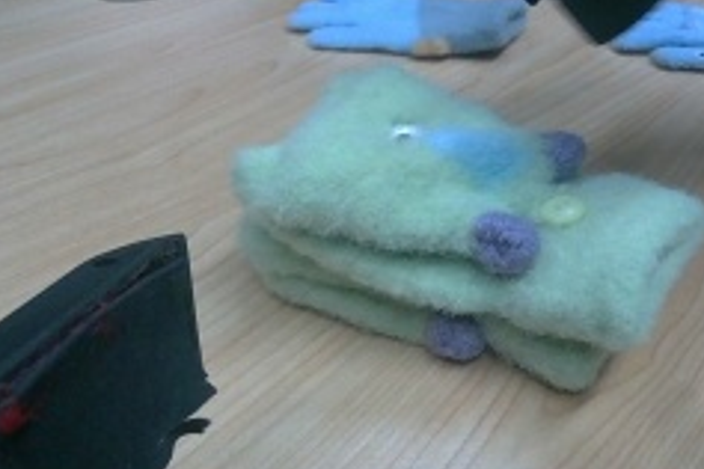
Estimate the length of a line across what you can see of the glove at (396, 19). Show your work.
True size: about 12.6 cm
Edge pixels: (296, 11), (520, 31)
Size in pixels = sqrt((520 - 296)^2 + (31 - 11)^2) = 225 px
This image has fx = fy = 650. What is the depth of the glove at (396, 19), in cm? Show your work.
Depth = focal length * true size / size in pixels = 650 * 12.6 / 225 = 36.4 cm
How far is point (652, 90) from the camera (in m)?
0.299
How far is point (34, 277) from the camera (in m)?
0.195
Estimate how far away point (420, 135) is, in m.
0.167
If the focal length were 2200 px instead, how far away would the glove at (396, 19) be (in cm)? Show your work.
Depth = focal length * true size / size in pixels = 2200 * 12.6 / 225 = 123.2 cm
